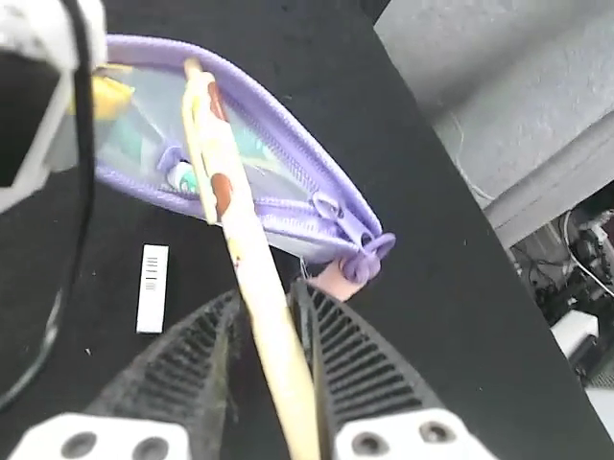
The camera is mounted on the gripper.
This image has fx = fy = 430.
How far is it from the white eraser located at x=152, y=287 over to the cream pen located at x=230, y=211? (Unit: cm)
The distance of the white eraser located at x=152, y=287 from the cream pen located at x=230, y=211 is about 19.7 centimeters.
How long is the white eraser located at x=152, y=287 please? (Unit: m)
At full length, the white eraser located at x=152, y=287 measures close to 0.061 meters.
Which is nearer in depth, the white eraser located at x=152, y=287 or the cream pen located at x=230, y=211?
Looking at the white eraser located at x=152, y=287 and the cream pen located at x=230, y=211, what sits nearer the lens is the cream pen.
